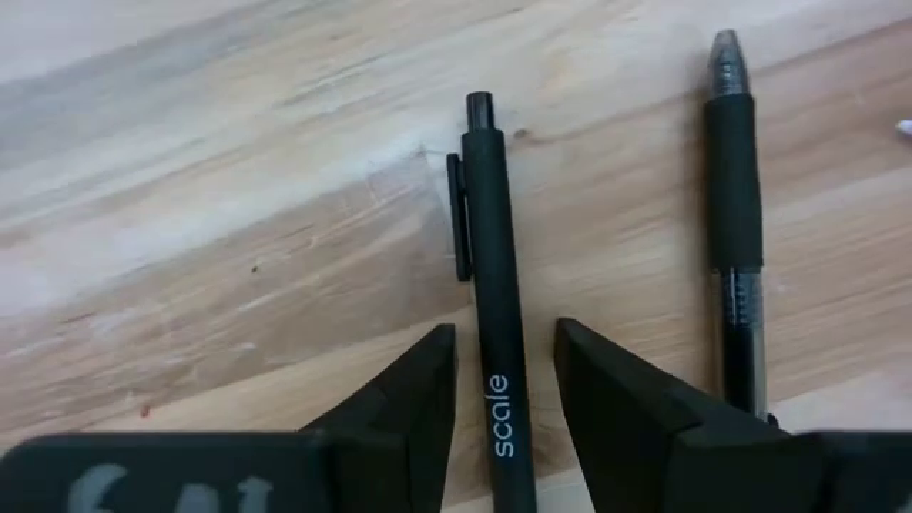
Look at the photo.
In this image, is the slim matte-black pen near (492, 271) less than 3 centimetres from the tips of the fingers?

Yes

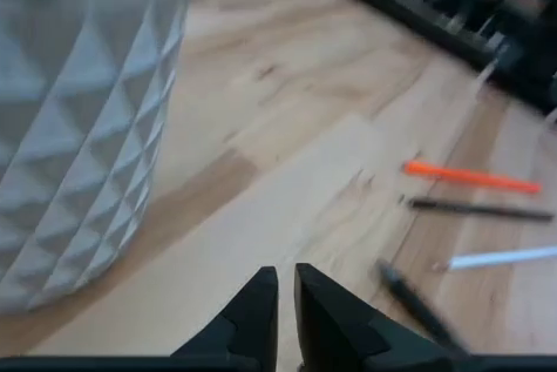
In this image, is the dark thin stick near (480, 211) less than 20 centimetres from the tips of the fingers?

No

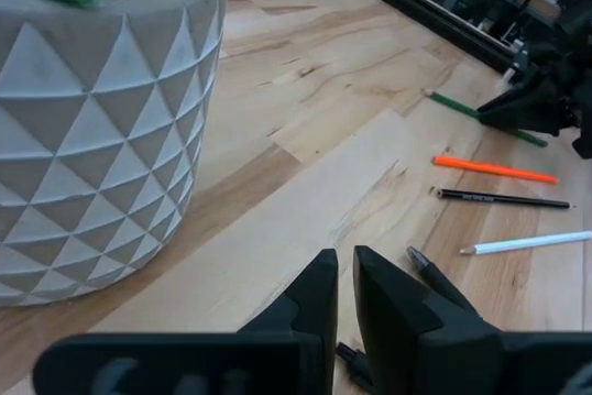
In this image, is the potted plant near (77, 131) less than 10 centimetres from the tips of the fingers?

Yes

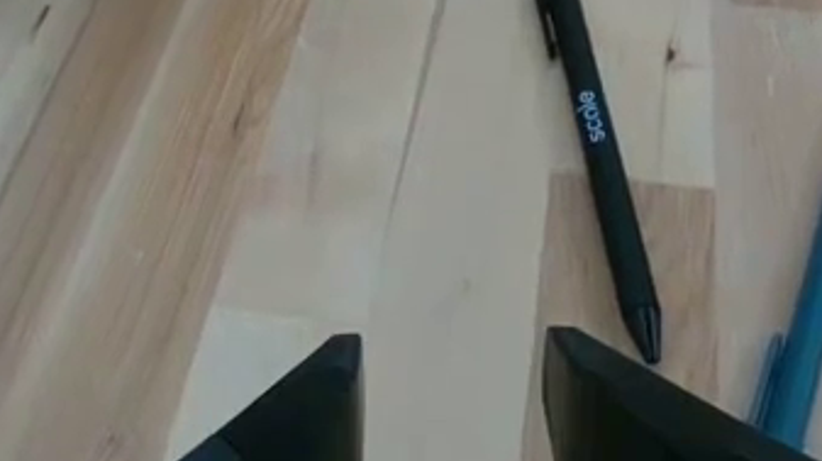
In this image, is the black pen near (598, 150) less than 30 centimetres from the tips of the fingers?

Yes

